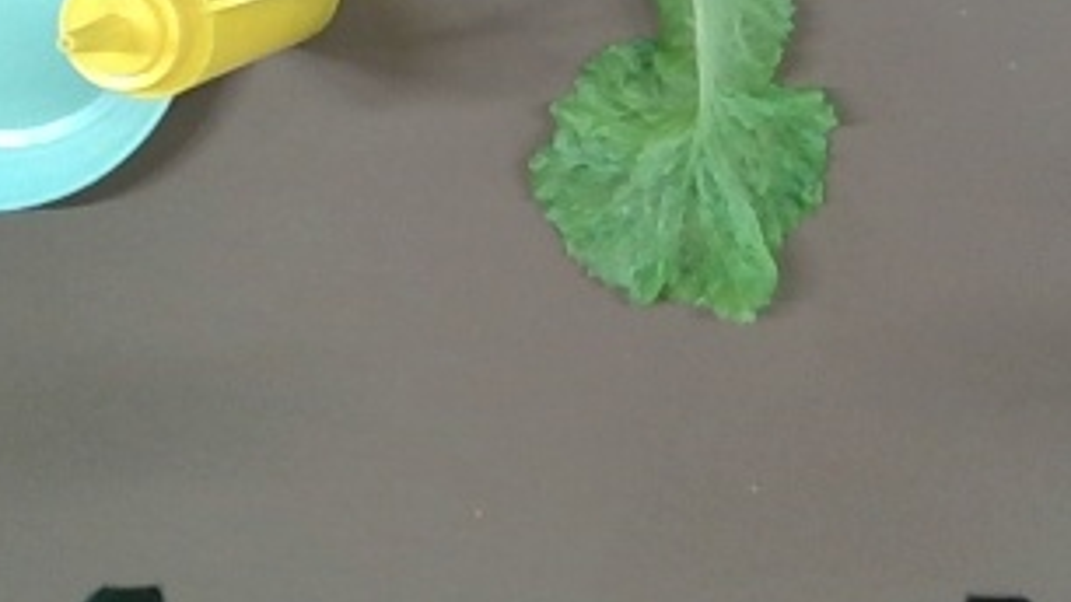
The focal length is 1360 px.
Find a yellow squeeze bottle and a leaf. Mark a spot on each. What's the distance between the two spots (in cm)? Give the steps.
Yellow squeeze bottle: pixel (173, 15), depth ≈ 40.5 cm
Leaf: pixel (677, 173), depth ≈ 54.8 cm
Offset in the image plane ≈ 16.0 cm
Depth offset = 54.8 − 40.5 = 14.3 cm
Total distance = √(offset in the image plane² + depth offset²) = √(16.0² + 14.3²) = 21.5 cm
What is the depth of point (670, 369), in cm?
57.9
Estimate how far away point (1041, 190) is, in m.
0.555
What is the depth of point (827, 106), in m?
0.546
